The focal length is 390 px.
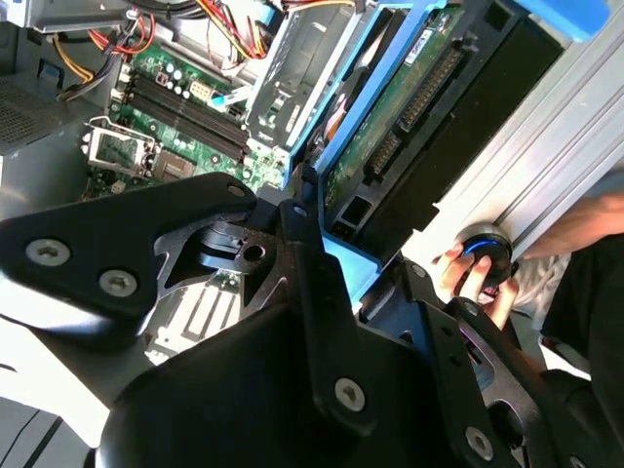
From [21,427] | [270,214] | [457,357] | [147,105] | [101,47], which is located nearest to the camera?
[457,357]

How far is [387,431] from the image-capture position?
7.0cm

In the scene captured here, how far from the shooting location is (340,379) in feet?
0.221

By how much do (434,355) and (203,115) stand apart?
0.380 metres

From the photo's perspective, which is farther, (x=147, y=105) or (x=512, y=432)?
(x=147, y=105)

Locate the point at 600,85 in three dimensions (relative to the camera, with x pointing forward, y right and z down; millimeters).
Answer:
(383, 290, -147)

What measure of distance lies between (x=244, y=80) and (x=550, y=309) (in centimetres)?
70.7

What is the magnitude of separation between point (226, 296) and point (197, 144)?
0.667 ft

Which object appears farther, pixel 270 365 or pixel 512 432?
pixel 512 432

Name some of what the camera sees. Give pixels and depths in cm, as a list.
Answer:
- disk (409, 108): 11.4 cm

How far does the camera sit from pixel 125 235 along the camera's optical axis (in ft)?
0.254

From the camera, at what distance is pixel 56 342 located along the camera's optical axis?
0.063 metres

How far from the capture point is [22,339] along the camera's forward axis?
0.207ft

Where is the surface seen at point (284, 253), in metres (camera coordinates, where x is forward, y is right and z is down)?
(0.102, -0.007, 0.006)

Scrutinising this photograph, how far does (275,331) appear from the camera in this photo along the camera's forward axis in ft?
0.259

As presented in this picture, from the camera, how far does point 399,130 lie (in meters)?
0.117

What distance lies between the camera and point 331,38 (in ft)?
1.233

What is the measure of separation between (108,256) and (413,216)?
91mm
